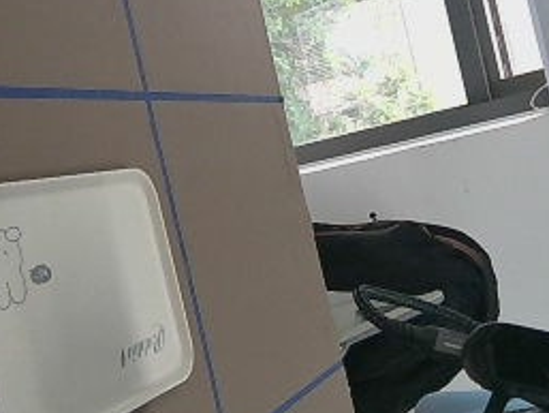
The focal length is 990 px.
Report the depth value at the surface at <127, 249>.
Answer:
The surface at <127, 249> sits about 98.9 centimetres away.
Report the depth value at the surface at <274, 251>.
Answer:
The surface at <274, 251> sits about 131.3 centimetres away.
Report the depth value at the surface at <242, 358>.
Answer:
The surface at <242, 358> sits about 117.0 centimetres away.
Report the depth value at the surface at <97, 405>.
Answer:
The surface at <97, 405> sits about 89.4 centimetres away.
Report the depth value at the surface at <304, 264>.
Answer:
The surface at <304, 264> sits about 140.5 centimetres away.
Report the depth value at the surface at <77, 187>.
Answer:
The surface at <77, 187> sits about 93.3 centimetres away.
